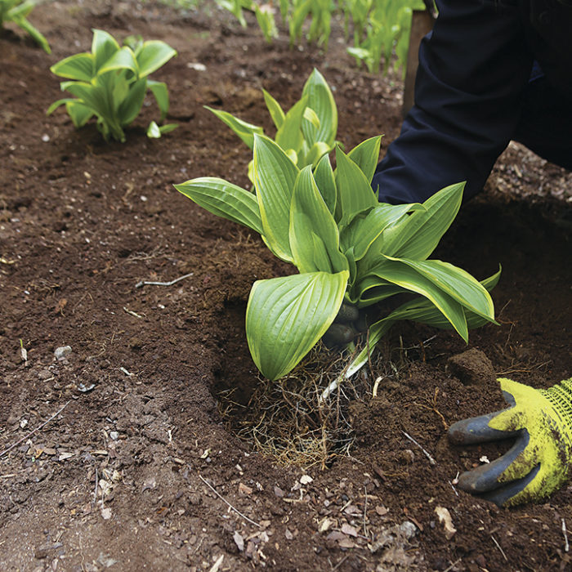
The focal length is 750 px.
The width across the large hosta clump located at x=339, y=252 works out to 0.324 m.
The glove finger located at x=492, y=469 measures 0.024 m across.
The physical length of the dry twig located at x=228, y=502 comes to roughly 0.072 m.
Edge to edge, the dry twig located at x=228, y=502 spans 0.002 m.
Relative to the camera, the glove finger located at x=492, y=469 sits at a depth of 0.669 m.
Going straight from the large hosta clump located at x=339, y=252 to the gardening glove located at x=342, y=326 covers 0.089 m.
